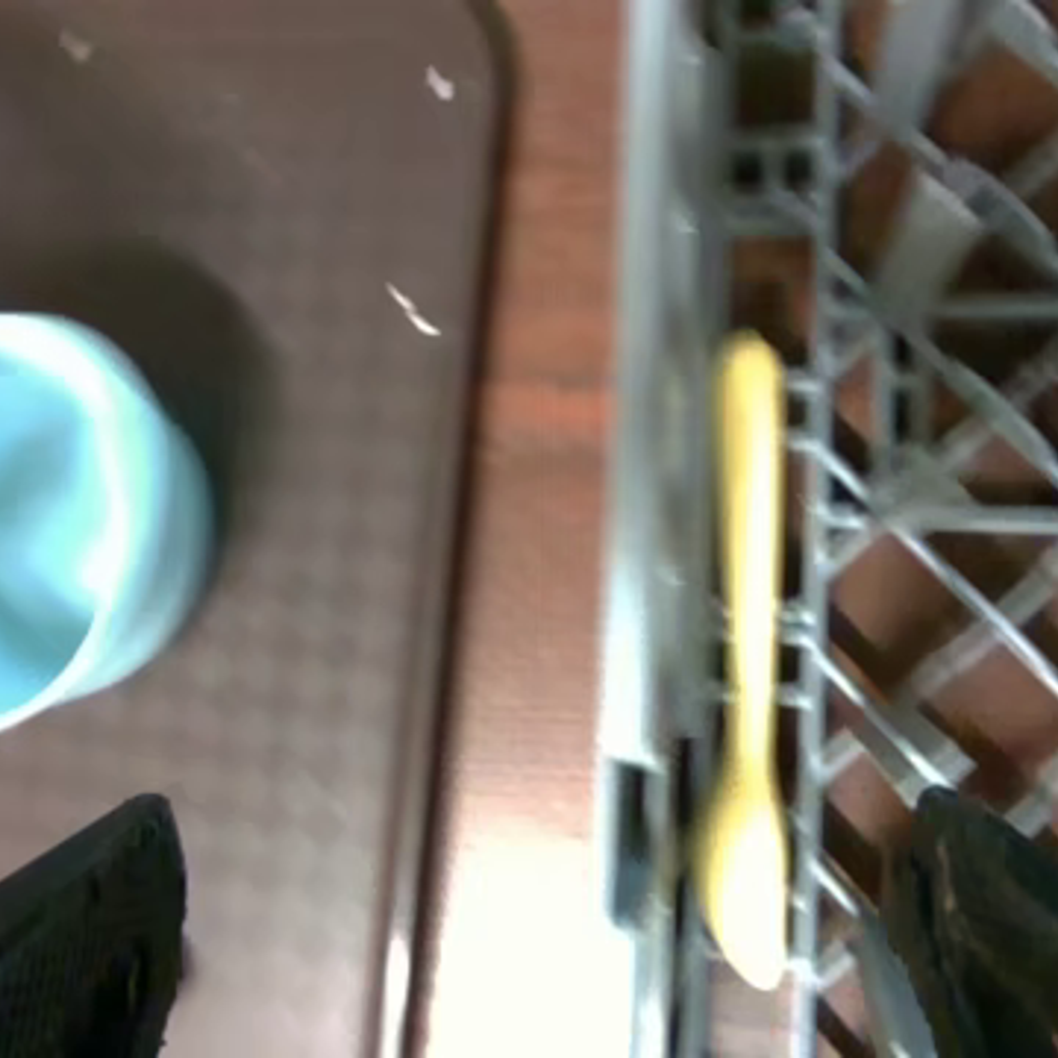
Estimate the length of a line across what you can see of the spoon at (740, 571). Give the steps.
Actual size ≈ 15.7 cm
Edges: (740, 336), (740, 977)
Size in pixels = 977 − 336 = 641 px
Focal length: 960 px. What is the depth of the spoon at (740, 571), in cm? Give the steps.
Depth = focal length × actual size / size in pixels = 960 × 15.7 / 641 = 23.5 cm
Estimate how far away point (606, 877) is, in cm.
17.3
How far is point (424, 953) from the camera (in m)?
0.28
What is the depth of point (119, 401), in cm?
27.4
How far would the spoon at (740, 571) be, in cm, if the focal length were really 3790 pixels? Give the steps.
Depth = focal length × actual size / size in pixels = 3790 × 15.7 / 641 = 92.8 cm
